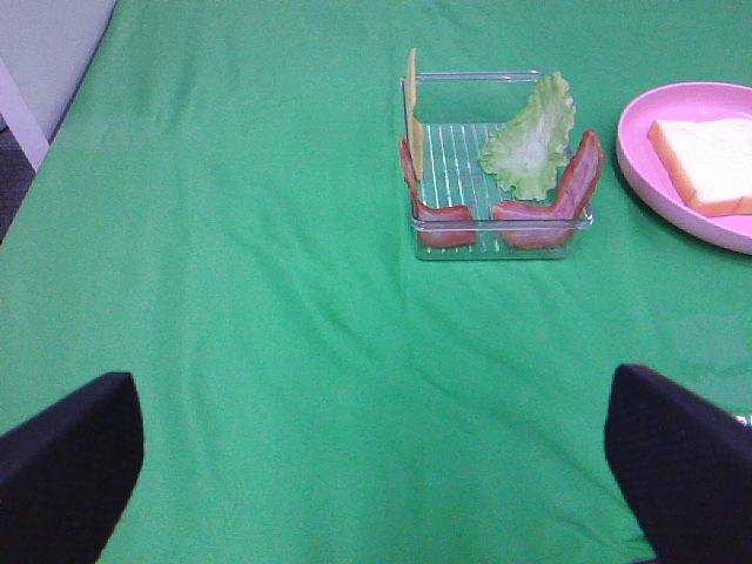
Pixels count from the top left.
Am I to the right of the lettuce at (525,149), meaning I should slide left?
Answer:
no
Along the tool's pointing axis, how far past the tip is the lettuce at (525,149)?
Answer:
Approx. 0.419 meters.
